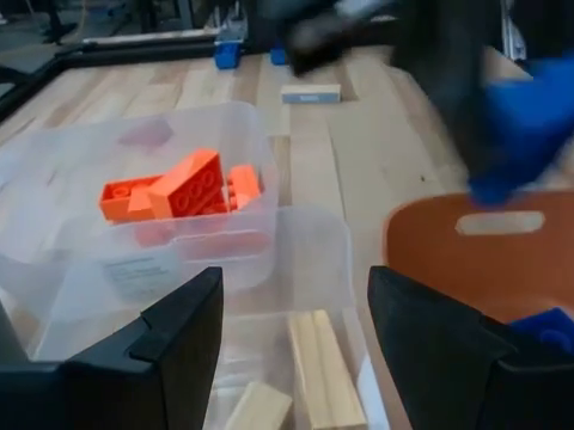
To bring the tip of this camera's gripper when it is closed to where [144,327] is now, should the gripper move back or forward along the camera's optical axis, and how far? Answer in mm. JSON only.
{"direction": "back", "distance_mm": 42}

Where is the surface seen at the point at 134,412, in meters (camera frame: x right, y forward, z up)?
(-0.020, 0.049, -0.026)

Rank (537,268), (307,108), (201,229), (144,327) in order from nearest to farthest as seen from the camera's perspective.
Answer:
(144,327)
(201,229)
(537,268)
(307,108)

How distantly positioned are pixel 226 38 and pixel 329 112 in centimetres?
30.5

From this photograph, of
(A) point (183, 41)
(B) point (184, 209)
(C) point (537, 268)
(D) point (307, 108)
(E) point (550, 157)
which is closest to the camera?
(E) point (550, 157)

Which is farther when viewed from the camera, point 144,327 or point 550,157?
point 550,157

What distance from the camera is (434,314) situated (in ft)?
0.251

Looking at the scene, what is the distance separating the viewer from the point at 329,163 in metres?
0.392

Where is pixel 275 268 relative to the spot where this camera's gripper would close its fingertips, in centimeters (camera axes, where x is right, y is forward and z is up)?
(-1.0, 13.8, -1.4)

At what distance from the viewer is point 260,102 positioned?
1.692 feet

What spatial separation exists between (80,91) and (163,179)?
42.6 centimetres

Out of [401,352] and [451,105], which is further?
[451,105]

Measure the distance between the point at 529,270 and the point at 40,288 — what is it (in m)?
0.301

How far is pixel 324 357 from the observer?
205 mm

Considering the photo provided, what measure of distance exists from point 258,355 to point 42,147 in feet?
0.809

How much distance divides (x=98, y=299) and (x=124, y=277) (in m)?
0.026

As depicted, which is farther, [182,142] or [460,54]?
[182,142]

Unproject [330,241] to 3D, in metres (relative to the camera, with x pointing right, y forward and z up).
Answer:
(0.024, 0.219, -0.015)

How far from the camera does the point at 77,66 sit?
673mm

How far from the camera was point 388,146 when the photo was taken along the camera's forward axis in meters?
0.411

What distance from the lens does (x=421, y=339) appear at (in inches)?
3.13

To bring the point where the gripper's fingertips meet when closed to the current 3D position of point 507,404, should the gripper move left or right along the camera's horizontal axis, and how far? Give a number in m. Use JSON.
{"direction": "right", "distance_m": 0.029}

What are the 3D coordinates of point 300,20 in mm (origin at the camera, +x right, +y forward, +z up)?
(6, 168, 84)

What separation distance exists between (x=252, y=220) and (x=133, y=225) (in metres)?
0.067

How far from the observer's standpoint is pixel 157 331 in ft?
0.216

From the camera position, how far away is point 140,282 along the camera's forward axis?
0.767 feet

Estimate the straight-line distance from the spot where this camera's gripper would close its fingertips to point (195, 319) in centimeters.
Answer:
4.1
